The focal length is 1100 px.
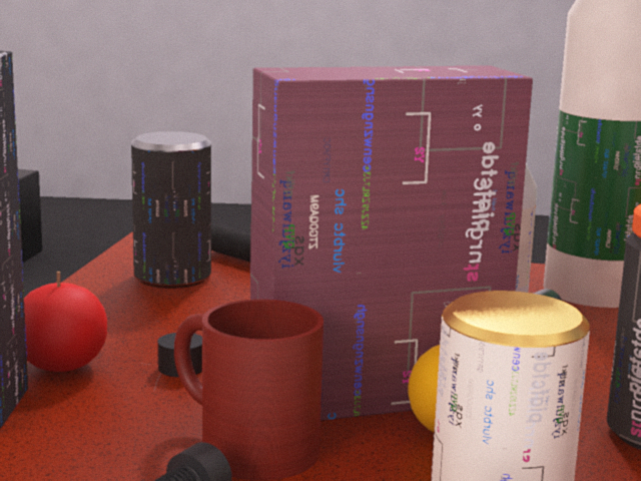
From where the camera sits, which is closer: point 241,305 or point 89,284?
point 241,305

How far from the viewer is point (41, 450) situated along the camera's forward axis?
63.3 centimetres

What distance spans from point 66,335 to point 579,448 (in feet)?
1.086

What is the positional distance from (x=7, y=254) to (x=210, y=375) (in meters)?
0.153

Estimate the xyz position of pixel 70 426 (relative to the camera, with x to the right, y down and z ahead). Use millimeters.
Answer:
(-151, 112, 664)

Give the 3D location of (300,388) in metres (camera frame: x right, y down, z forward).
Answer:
(-0.011, 0.081, 0.600)

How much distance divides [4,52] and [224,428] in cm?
25.5

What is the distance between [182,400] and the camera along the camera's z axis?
0.705 meters

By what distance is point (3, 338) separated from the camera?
0.655 meters

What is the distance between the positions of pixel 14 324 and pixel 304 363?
197 millimetres

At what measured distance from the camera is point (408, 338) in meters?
0.683

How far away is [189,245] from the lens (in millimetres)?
908

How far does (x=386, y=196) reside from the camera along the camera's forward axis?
2.141 feet

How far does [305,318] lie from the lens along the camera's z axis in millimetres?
637

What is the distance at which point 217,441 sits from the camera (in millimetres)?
610

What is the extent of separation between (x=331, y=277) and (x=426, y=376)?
8.1 centimetres

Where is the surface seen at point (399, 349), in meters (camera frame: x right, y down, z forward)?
(0.049, 0.068, 0.684)

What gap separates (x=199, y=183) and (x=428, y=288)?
0.944 ft

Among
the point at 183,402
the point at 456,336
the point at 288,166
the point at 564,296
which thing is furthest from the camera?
the point at 564,296

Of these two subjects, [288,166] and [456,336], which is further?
[288,166]

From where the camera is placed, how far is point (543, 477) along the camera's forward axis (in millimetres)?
545

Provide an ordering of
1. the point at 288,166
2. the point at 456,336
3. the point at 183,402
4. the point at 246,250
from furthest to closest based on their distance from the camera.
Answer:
the point at 246,250
the point at 183,402
the point at 288,166
the point at 456,336
